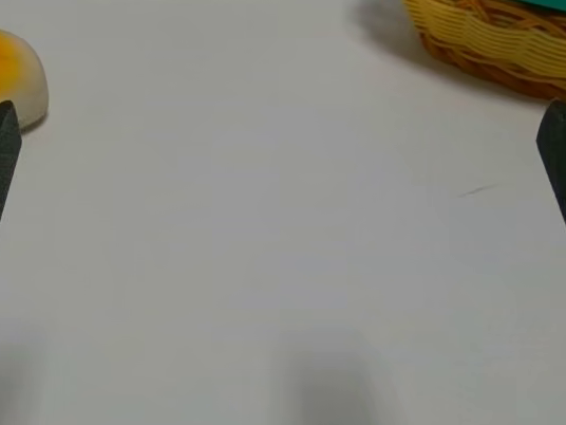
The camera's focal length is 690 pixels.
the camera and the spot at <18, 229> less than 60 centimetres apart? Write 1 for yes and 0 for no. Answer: 1
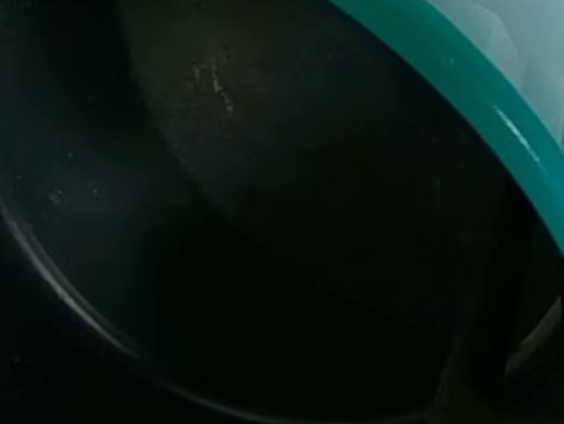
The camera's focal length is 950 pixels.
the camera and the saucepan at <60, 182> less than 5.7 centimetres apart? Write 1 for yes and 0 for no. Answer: 0
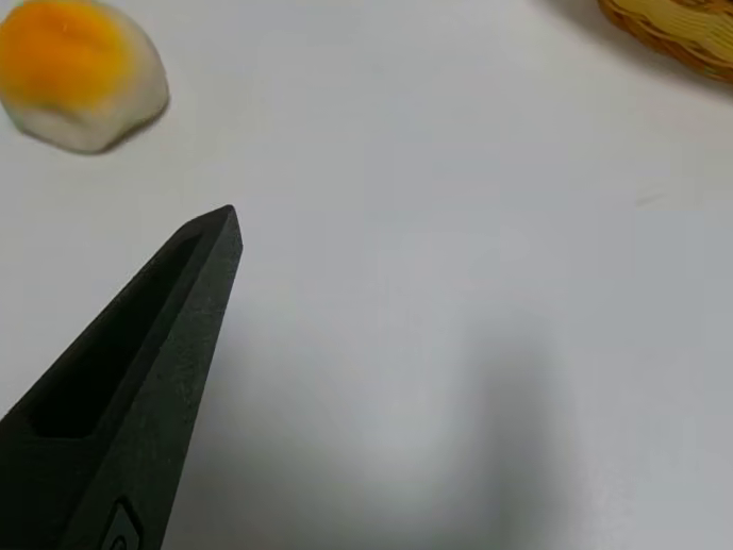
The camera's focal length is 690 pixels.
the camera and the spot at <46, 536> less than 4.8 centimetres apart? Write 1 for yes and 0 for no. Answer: 0
